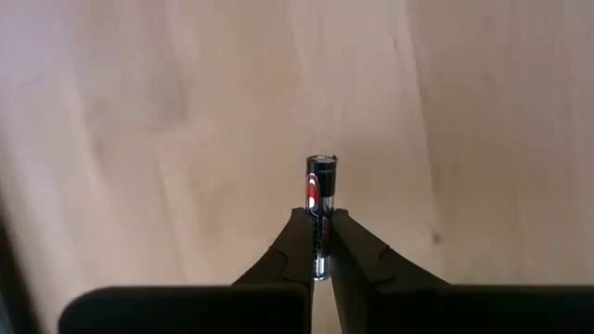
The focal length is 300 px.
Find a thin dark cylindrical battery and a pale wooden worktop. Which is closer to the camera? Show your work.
Thin dark cylindrical battery: pixel (321, 209), depth ≈ 9.8 cm
Pale wooden worktop: pixel (167, 139), depth ≈ 15.1 cm
Comparison: 9.8 < 15.1
Closer to the camera: thin dark cylindrical battery
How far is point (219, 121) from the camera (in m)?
0.139
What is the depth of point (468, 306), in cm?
3.5
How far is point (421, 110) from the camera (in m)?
0.112
